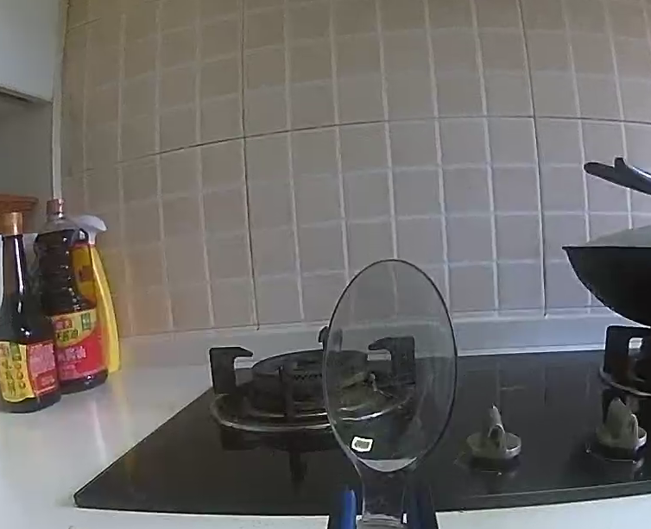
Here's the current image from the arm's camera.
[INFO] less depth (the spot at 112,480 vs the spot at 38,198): spot at 112,480
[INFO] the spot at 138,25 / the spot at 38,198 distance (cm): 34.9
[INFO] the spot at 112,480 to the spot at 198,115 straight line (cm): 62.3
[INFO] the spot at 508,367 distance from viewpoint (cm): 60.6
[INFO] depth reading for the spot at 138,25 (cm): 85.0
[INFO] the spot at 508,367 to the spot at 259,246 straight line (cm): 42.1
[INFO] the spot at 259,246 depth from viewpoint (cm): 82.8
